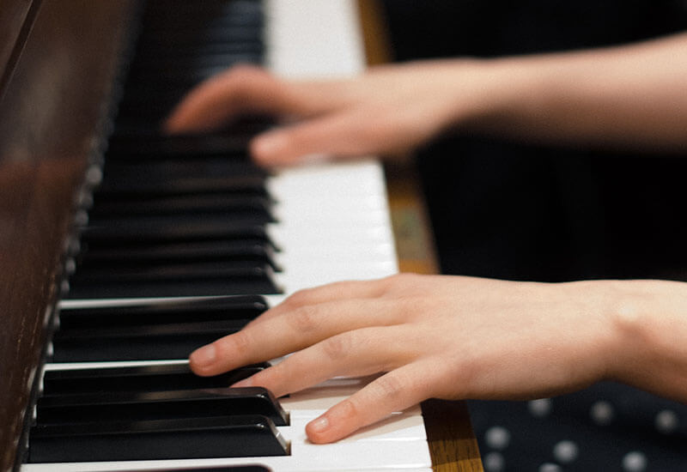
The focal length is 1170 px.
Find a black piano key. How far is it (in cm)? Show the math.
Location: (157, 438)
Edges: (31, 444), (281, 436)
Size in the image = √((281 − 31)² + (444 − 436)²) = 250 px
Physical size ≈ 9.2 cm
Depth = focal length × physical size / size in the image = 1170 × 9.2 / 250 = 43.1 cm
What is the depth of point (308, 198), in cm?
58.6
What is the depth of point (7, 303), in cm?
44.1
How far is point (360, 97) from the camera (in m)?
0.65
